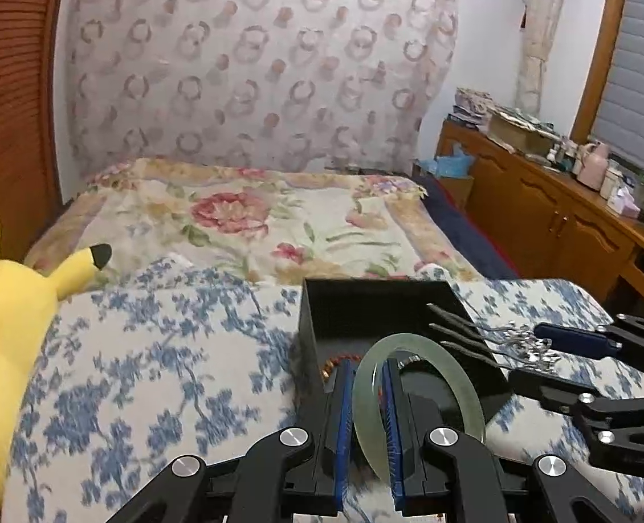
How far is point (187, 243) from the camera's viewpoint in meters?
0.89

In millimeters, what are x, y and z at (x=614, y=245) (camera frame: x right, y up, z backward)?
(1135, 84, -1021)

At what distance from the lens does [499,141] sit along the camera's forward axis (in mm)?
1672

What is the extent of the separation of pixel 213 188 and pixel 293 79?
1.00 m

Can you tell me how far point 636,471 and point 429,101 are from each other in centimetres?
227.2

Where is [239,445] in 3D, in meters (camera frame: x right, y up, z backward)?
(-0.059, -0.121, -0.208)

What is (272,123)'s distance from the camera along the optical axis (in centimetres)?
193.5

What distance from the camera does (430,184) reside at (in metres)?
1.50

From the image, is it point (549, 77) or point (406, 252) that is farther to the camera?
point (549, 77)

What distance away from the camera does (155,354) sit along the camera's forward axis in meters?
0.26

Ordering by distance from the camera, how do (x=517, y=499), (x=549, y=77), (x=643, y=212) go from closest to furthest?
1. (x=517, y=499)
2. (x=643, y=212)
3. (x=549, y=77)

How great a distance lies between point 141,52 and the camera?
149.6cm

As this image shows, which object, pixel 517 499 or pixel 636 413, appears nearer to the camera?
pixel 517 499

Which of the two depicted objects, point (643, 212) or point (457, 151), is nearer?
point (643, 212)

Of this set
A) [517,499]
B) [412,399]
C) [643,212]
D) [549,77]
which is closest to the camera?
[517,499]

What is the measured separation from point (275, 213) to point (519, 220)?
119.6cm

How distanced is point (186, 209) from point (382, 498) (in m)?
1.04

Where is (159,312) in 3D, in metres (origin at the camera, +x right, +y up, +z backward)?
(-0.153, -0.045, -0.301)

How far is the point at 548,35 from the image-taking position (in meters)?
1.49

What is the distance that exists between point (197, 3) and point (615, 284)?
7.893 feet

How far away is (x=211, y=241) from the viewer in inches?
36.21

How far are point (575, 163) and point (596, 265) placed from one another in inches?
26.93

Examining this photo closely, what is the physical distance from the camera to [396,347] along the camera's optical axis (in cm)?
13.7
